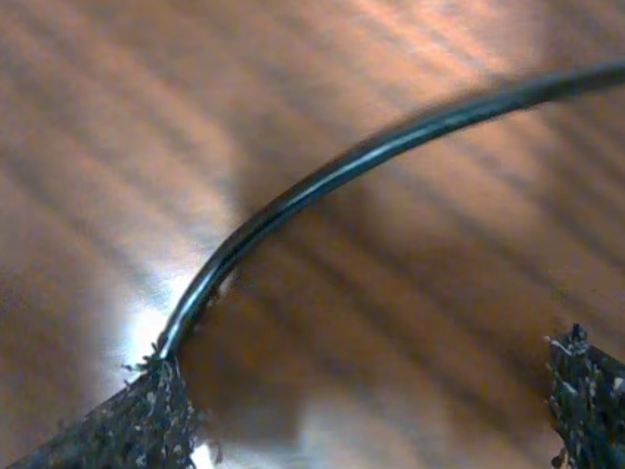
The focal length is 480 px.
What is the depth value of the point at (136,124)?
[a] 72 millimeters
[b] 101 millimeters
b
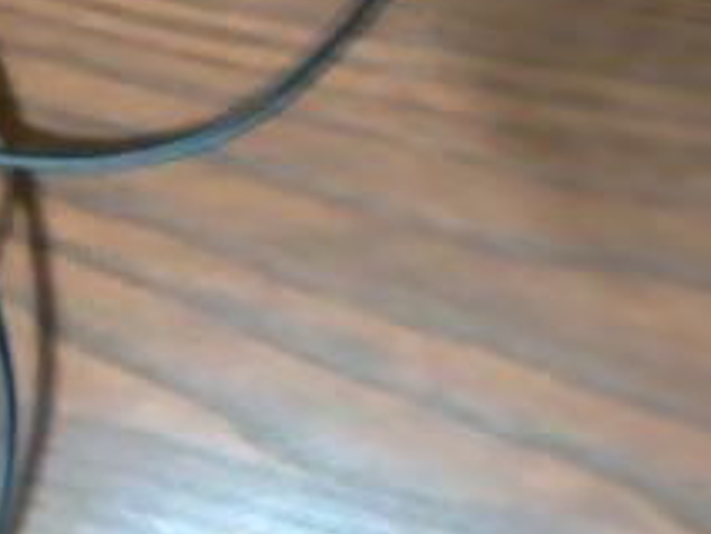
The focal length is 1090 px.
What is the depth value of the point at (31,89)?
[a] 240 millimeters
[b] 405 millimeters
a
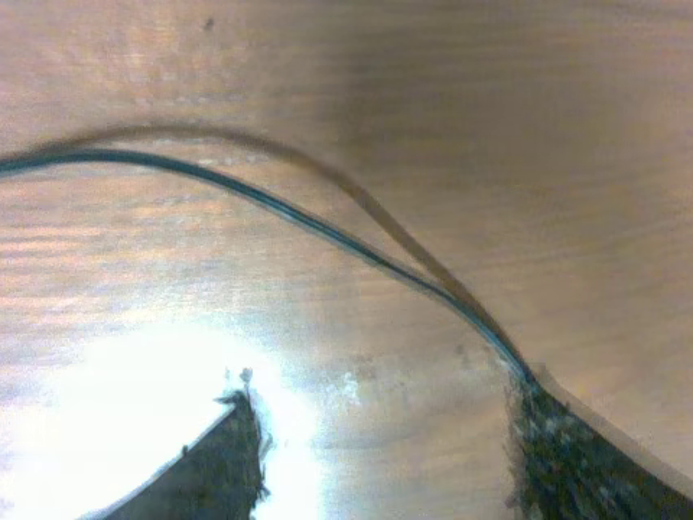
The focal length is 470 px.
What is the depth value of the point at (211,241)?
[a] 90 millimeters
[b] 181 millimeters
b
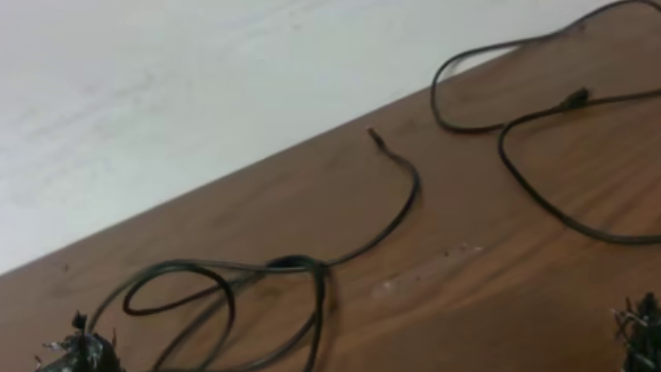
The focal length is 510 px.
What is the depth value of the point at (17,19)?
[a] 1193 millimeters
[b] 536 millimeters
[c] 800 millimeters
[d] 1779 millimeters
b
